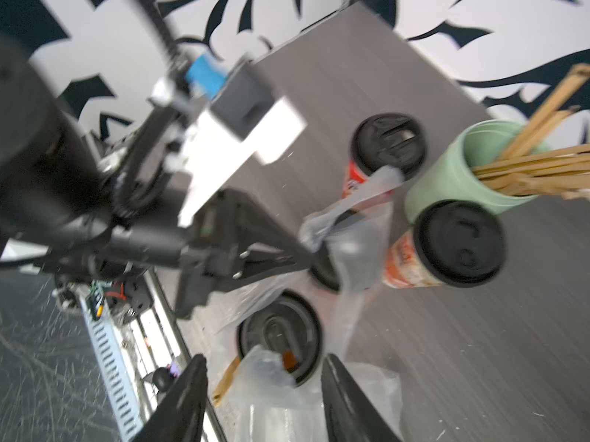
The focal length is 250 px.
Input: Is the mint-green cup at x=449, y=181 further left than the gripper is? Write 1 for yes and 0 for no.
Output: 0
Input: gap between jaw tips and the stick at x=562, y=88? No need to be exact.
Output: 0.41 m
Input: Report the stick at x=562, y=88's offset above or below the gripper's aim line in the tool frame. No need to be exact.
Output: up: 0.09 m
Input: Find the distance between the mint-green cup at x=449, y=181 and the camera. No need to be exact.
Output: 0.33 m
